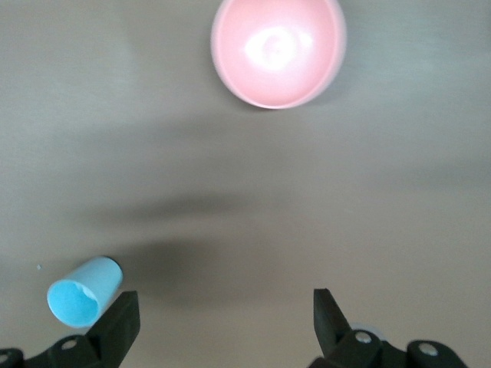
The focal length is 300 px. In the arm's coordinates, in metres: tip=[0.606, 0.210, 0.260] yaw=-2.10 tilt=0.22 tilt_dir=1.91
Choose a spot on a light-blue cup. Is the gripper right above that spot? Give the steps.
Light-blue cup: at (79, 298)
Going straight down, the gripper lands at: (264, 175)
Offset right in the image: about -0.271 m
Offset up in the image: about -0.180 m
Image right, in the arm's axes = (cos(yaw), sin(yaw)) = (cos(-2.10), sin(-2.10)) = (-0.505, -0.863)
Image up, in the arm's axes = (-sin(yaw), cos(yaw)) = (0.863, -0.505)
Move = offset right * image right + offset up * image up = -0.271 * (-0.505, -0.863) + (-0.180) * (0.863, -0.505) = (-0.018, 0.325) m
Goal = tip + move = (0.606, 0.210) + (-0.018, 0.325) = (0.588, 0.535) m
Distance to move = sqrt((-0.018)^2 + 0.325^2) = 0.325 m
Lined up (within 0.02 m)? 0.325 >= 0.02, so no
